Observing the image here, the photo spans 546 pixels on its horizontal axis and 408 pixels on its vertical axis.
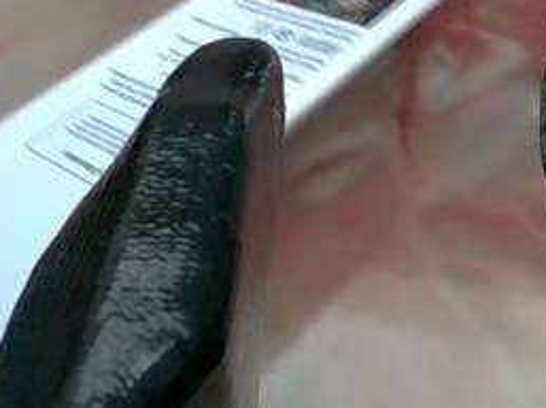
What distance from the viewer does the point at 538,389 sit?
0.173 m

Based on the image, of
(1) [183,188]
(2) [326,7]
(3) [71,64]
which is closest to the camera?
(1) [183,188]

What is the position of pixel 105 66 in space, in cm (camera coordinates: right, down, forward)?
(-4.4, -3.7, 22.4)

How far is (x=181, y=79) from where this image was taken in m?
0.084

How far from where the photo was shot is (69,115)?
210 mm

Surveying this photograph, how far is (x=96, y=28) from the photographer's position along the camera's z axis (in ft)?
1.009

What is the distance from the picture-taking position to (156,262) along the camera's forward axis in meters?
0.061

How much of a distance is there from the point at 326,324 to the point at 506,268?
43 mm

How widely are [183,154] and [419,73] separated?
199mm

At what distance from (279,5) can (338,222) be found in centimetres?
6.4

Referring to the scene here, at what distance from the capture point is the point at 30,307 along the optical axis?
0.207ft

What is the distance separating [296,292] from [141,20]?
0.147 metres

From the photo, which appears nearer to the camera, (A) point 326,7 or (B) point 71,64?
(A) point 326,7

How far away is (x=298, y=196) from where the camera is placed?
0.743 ft

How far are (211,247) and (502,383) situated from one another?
128 mm

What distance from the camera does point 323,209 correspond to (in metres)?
0.222

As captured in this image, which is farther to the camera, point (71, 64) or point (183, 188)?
point (71, 64)

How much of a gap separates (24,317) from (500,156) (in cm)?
18.2

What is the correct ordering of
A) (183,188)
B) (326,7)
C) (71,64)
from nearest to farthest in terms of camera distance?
(183,188) → (326,7) → (71,64)

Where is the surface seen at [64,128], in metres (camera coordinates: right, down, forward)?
(-0.050, -0.019, 0.206)

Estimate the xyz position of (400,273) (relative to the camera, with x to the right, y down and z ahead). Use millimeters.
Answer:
(29, 15, 202)

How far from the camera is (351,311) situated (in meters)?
0.196
